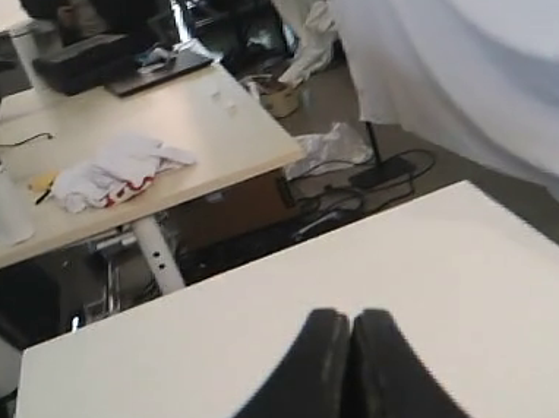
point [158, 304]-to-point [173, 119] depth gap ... 0.71 m
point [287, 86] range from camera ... 3.34 m
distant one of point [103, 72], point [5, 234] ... Point [103, 72]
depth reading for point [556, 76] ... 1.24 m
